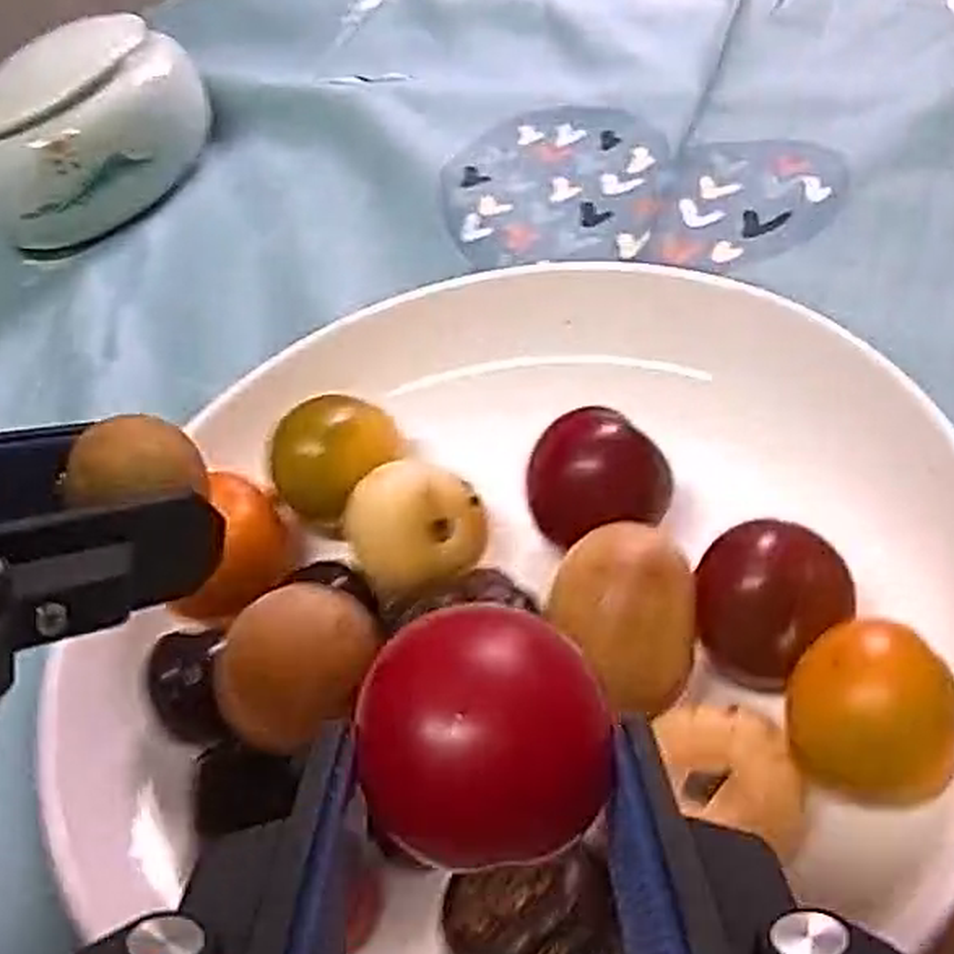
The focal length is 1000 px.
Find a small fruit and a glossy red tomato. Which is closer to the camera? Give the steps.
Small fruit: pixel (626, 585), depth ≈ 21.8 cm
Glossy red tomato: pixel (481, 725), depth ≈ 10.9 cm
Comparison: 10.9 < 21.8
Closer: glossy red tomato
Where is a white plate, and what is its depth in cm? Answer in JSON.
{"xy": [769, 410], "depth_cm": 27.8}
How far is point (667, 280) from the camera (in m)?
0.298
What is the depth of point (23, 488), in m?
0.165
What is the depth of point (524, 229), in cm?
38.2
